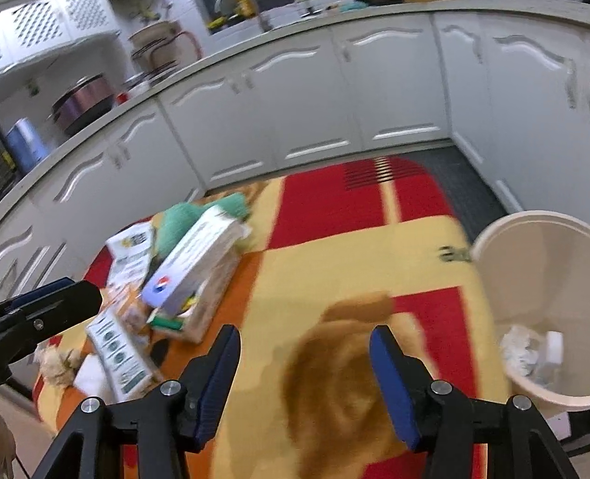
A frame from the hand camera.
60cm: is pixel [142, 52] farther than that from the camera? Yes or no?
Yes
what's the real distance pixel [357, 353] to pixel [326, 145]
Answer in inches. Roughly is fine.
Approximately 53in
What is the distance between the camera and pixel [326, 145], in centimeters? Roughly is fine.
Approximately 139cm
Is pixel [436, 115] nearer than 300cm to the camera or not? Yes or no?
Yes
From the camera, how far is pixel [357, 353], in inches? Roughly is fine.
Approximately 7in
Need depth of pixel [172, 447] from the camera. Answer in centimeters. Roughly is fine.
Approximately 5cm
